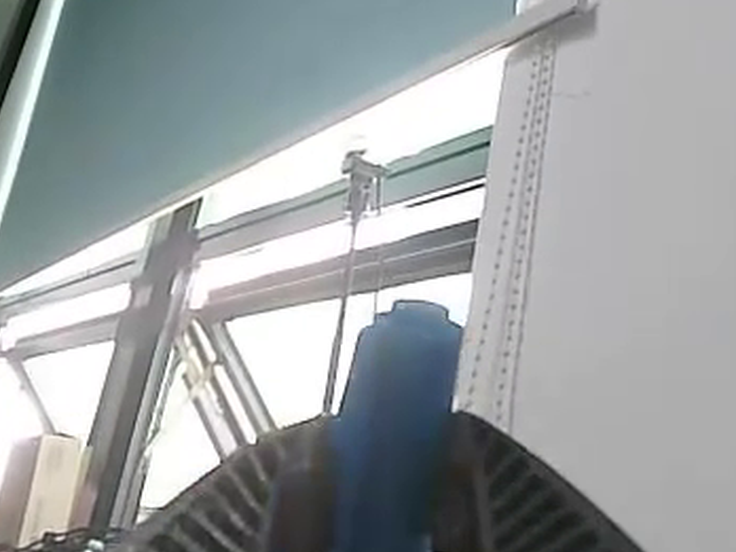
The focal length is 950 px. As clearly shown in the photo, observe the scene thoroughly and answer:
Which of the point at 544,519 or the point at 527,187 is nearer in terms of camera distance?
the point at 544,519

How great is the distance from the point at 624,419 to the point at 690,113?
19.9 cm

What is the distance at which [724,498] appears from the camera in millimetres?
523

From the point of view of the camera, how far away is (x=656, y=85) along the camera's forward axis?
61.8cm

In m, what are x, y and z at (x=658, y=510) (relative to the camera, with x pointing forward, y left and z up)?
(0.552, -0.170, -0.138)

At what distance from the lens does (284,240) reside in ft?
3.861

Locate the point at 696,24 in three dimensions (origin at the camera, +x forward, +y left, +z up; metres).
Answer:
(0.603, -0.214, 0.164)

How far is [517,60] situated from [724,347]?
0.993 ft

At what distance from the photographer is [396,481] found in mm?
121

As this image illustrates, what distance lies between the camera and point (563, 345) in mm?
635

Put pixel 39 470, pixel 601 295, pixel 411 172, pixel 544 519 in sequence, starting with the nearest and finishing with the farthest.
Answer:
1. pixel 544 519
2. pixel 601 295
3. pixel 411 172
4. pixel 39 470

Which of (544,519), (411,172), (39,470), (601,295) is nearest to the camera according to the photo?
(544,519)

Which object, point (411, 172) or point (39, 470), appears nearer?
point (411, 172)

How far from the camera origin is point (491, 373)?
681mm

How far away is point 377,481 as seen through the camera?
0.121m

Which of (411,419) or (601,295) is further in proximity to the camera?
(601,295)

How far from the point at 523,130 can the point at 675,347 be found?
226 millimetres

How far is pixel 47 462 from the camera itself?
134.4 cm

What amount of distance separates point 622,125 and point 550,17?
11.0cm

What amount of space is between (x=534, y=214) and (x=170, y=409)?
74.2 cm

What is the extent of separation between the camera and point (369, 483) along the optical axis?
122mm

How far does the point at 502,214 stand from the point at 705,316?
19.7 centimetres

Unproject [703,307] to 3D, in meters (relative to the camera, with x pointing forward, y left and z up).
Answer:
(0.557, -0.200, -0.019)
